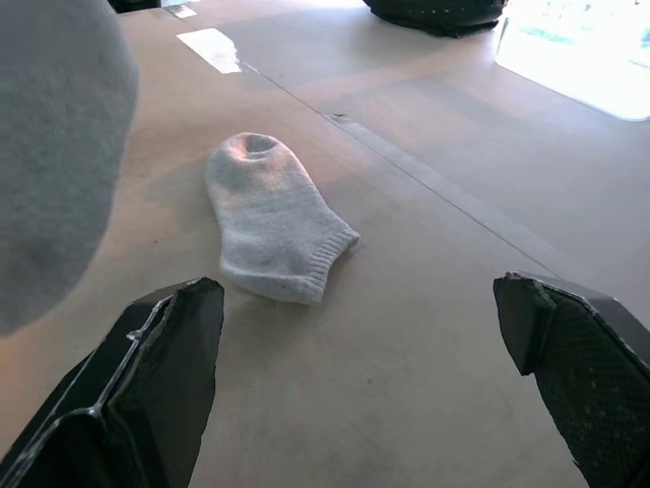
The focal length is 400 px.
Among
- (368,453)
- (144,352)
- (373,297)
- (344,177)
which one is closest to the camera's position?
(144,352)

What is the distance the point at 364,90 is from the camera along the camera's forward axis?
40.0 centimetres

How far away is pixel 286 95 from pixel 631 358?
378 millimetres

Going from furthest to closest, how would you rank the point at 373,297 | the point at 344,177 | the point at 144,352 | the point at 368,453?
the point at 344,177, the point at 373,297, the point at 368,453, the point at 144,352

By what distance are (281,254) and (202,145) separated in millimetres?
149

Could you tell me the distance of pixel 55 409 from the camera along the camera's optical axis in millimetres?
56

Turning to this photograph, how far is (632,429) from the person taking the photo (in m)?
0.061

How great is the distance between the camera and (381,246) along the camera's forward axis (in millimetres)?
248

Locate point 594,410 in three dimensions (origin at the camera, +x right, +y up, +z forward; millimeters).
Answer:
(46, -29, 68)

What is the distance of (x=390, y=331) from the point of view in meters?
0.208

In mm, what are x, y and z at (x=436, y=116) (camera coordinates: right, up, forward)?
(102, 116, 366)

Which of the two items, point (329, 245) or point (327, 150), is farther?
point (327, 150)

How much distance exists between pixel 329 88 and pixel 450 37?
0.766 ft

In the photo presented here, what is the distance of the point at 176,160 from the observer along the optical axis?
31.7cm

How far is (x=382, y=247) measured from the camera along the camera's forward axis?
0.247 m

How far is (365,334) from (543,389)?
127 mm

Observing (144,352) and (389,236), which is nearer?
(144,352)

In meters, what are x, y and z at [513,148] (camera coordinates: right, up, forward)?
(0.155, 0.077, 0.327)

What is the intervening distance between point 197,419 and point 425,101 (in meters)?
0.376

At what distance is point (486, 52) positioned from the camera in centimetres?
48.7

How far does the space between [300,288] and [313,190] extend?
0.270 feet

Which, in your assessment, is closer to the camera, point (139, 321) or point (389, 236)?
point (139, 321)

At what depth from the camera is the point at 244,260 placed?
23.4 cm
